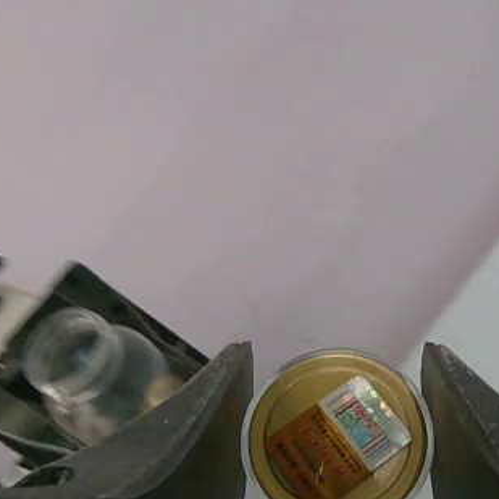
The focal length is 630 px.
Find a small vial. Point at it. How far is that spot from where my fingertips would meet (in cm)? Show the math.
Where the fingertips would meet: pixel (339, 356), depth: about 14.9 cm
Small vial: pixel (99, 373), depth: about 26.6 cm
Ahead = object depth - fingertip depth = 26.6 - 14.9 = 11.7 cm
Right of the fingertips: about -10.2 cm
Down from the fingertips: about 2.1 cm
Distance = sqrt(ahead^2 + right^2 + down^2) = sqrt(11.7^2 + (-10.2)^2 + 2.1^2) = 15.7 cm
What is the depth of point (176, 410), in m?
0.102
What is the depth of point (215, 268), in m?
0.835
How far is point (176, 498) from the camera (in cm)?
7.9
